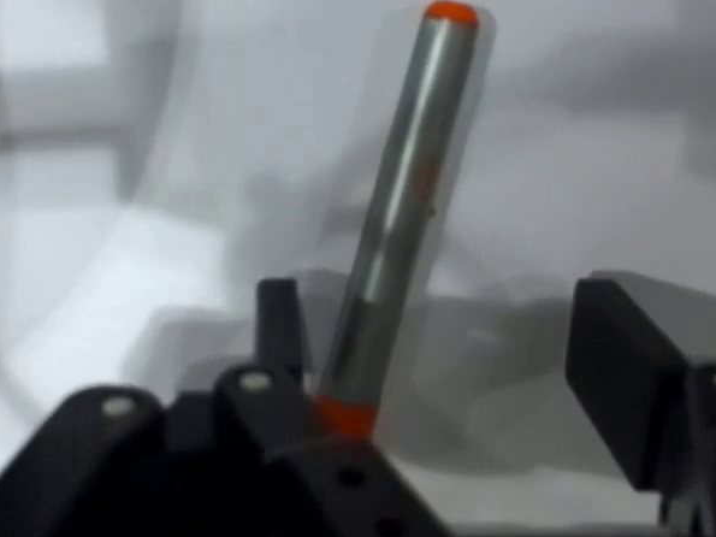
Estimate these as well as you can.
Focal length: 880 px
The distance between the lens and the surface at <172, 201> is 6.6 inches.
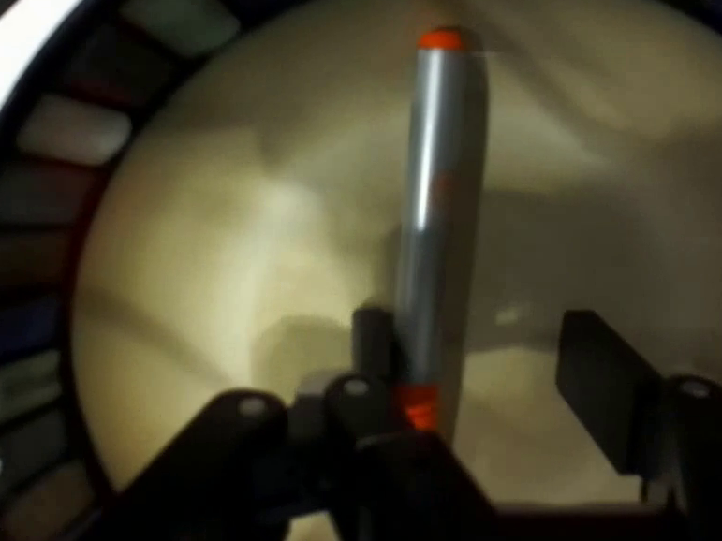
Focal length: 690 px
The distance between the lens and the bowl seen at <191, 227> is 6.4 inches.
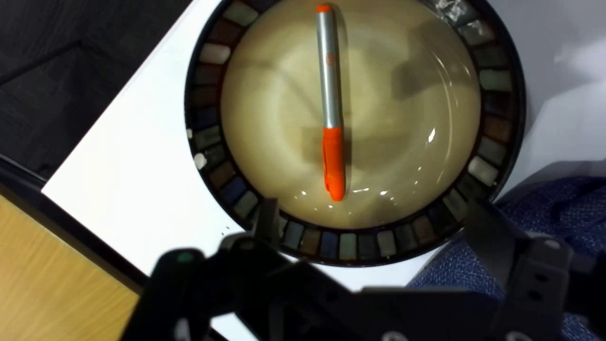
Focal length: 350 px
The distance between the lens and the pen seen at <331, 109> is 9.4 inches.
